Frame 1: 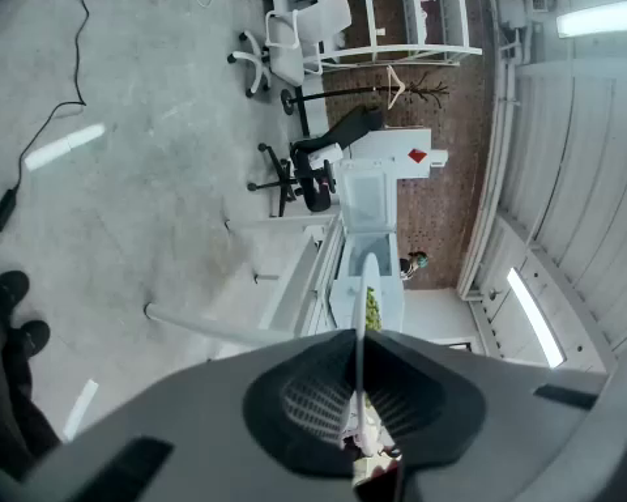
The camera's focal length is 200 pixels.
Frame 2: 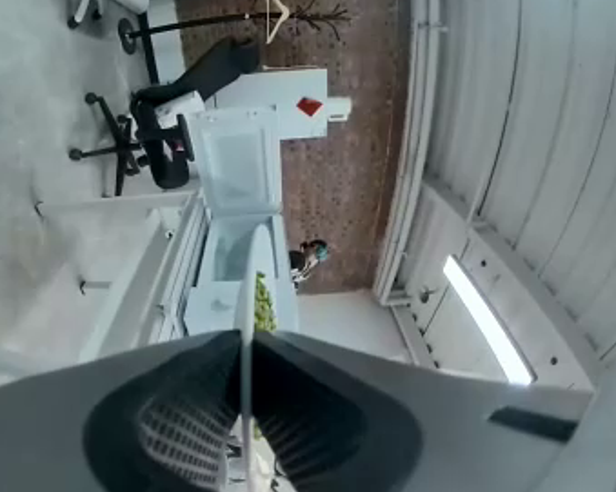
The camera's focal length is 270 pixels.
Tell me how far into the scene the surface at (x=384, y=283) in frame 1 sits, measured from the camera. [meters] 0.58 metres.
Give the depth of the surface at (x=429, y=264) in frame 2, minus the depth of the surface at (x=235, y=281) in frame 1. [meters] 1.84 metres.
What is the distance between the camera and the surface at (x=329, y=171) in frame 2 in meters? 2.72 metres.
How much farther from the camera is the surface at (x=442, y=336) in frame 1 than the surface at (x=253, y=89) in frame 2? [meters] 0.96 metres.
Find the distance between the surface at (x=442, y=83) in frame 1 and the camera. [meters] 1.40 metres.
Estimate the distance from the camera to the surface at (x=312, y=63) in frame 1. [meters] 1.27 metres.
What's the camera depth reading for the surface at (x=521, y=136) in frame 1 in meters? 1.24 metres.
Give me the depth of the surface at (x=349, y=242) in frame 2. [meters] 3.35 metres.
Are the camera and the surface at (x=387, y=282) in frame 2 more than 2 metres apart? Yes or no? Yes.
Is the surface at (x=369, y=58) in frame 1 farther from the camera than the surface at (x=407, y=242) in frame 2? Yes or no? No.
